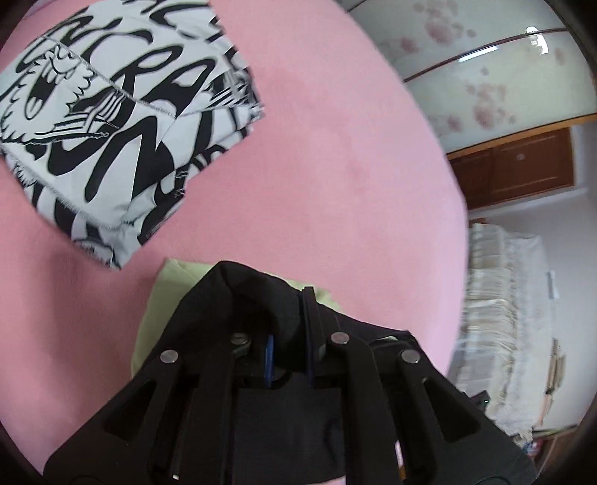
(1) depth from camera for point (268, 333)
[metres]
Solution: Maybe 0.082 metres.
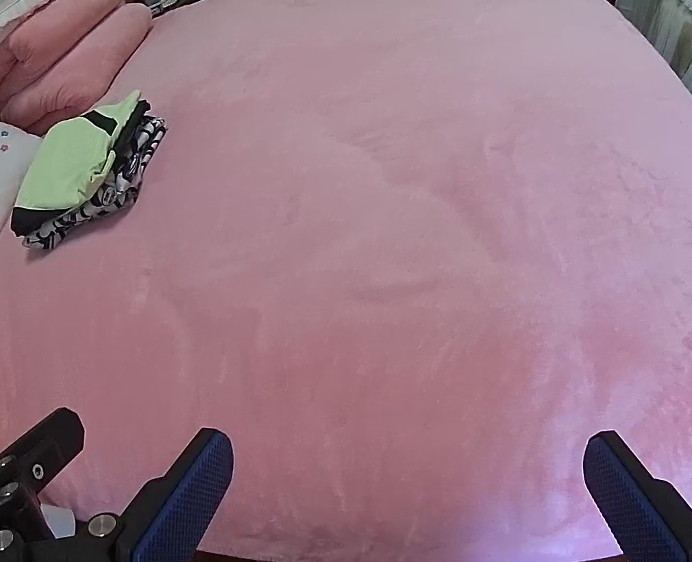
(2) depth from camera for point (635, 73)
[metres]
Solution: Maybe 0.643 metres.
